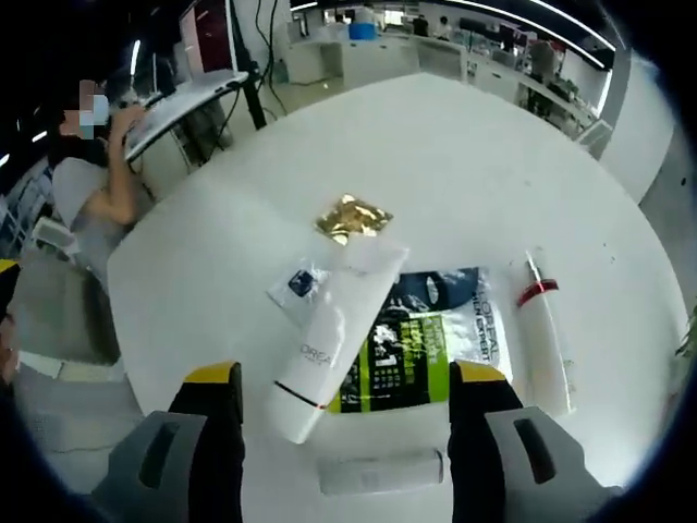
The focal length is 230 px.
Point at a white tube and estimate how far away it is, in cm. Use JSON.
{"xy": [352, 296], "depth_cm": 18.0}
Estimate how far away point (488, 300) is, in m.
0.186
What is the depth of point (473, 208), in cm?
24.8
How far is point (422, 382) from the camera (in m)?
0.156
